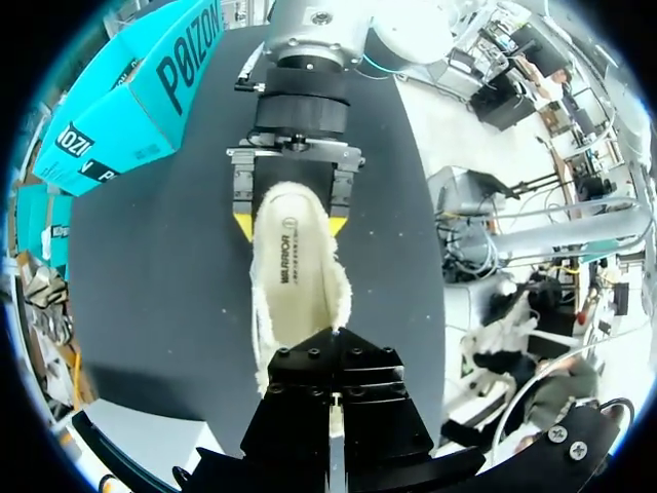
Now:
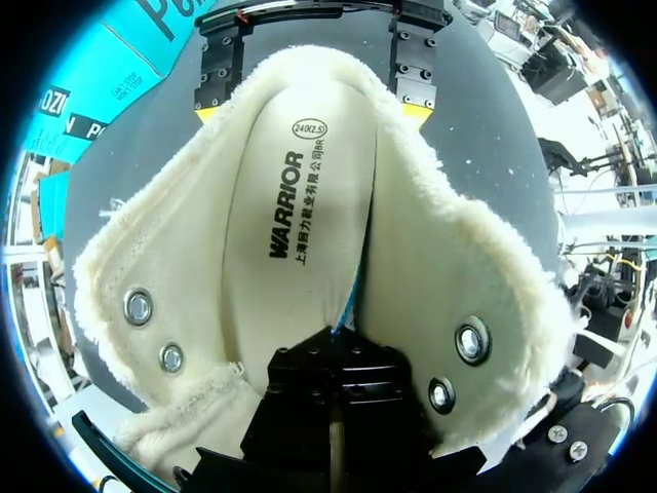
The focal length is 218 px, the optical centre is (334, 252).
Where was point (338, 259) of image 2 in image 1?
[292, 292]
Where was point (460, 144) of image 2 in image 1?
[357, 226]
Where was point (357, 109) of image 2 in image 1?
[301, 220]
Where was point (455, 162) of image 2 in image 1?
[352, 238]
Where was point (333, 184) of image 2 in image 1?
[289, 260]
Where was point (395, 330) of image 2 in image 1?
[317, 318]
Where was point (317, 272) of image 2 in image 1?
[284, 297]
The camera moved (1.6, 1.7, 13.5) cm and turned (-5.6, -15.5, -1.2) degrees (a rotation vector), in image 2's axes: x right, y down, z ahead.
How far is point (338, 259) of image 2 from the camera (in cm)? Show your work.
Match in image 1: (292, 292)
Lens distortion: small
With the camera's turn undone = (292, 292) rotated by (5.6, 15.5, 1.2) degrees = (351, 269)
Disparity in x = 351 - 338 = 13 px
Pixels from centre = 351 - 334 = 17 px
Depth = (focal length · move right - pixels from centre · move ahead) / disparity = (218 · 1.6 - 17 · 13.5) / 13 = (348.8 - 229.5) / 13 = 119.3 / 13 = 9.2 cm
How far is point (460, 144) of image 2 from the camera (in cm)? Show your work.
Match in image 1: (357, 226)
Lens distortion: too large to triangulate
Estimated depth ≈ 11.6 cm
